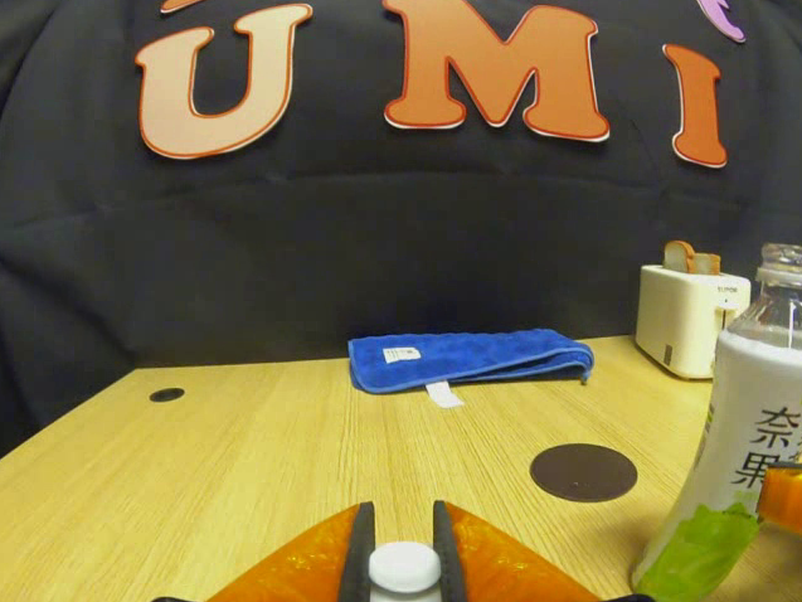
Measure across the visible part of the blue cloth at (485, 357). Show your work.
True size: about 37.3 cm
Edge pixels: (350, 366), (591, 351)
Apparent size = sqrt((591 - 350)^2 + (366 - 351)^2) = 241 px
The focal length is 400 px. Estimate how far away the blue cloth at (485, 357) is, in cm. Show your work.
Distance from the camera = focal length * true size / apparent size = 400 * 37.3 / 241 = 61.9 cm
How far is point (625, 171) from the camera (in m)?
0.552
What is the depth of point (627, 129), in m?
0.518
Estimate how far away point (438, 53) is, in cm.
47.3
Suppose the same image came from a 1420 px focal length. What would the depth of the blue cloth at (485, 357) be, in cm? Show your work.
Distance from the camera = focal length * true size / apparent size = 1420 * 37.3 / 241 = 219.8 cm
